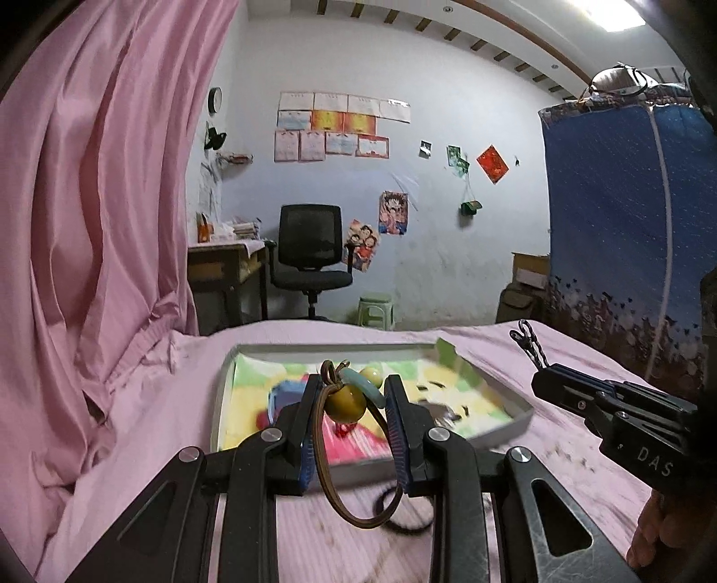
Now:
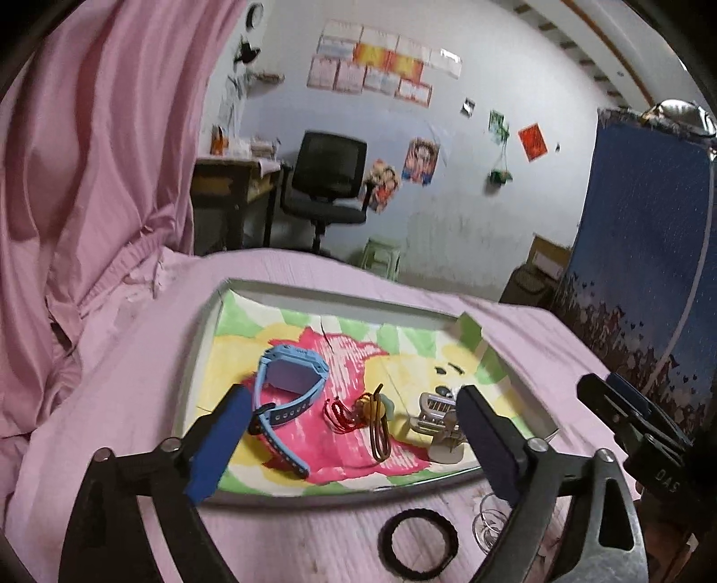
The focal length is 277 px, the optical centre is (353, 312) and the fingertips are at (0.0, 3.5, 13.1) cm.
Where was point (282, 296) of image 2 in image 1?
[282, 353]
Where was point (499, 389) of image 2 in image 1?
[479, 392]
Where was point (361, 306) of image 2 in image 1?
[350, 350]
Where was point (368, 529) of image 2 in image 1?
[365, 502]
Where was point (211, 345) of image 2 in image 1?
[231, 395]
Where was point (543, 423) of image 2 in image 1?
[522, 410]
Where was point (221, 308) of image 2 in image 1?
[234, 367]
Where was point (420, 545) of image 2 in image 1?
[410, 511]
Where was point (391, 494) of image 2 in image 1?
[378, 473]
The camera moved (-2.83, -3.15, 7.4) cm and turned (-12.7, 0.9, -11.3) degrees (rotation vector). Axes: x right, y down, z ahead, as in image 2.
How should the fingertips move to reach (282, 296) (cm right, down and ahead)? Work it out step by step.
In image 1: (282, 353)
Lens distortion: small
Corrected for the turn = (282, 353) rotated by (12.7, -0.9, 11.3) degrees = (277, 277)
Parallax in y = 277 − 296 = -19 px
Pixels from centre = 277 − 312 = -35 px
Depth = (focal length × move down − pixels from centre × move ahead) / parallax = (277 × (-3.15) − (-35) × 7.4) / (-19) = (-872.55 − (-259)) / (-19) = -613.55 / (-19) = 32.3 cm
Right of the camera ≈ -8.6 cm
Down from the camera ≈ -1.9 cm
From the fingertips = (right, down, depth) − fingertips = (-8.6, -1.9, 32.3) − (0.0, 3.5, 13.1) = (-8.6, -5.4, 19.2) cm
Would the fingertips close on that exact spot? no
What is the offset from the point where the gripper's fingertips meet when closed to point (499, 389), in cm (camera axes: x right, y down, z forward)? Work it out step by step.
In image 1: (479, 392)
Lens distortion: too large to triangulate
Estimated depth ≈ 30.7 cm
Right of the camera ≈ 18.5 cm
Down from the camera ≈ 9.7 cm
From the fingertips = (right, down, depth) − fingertips = (18.5, 9.7, 30.7) − (0.0, 3.5, 13.1) = (18.5, 6.2, 17.6) cm
Would the fingertips close on that exact spot? no
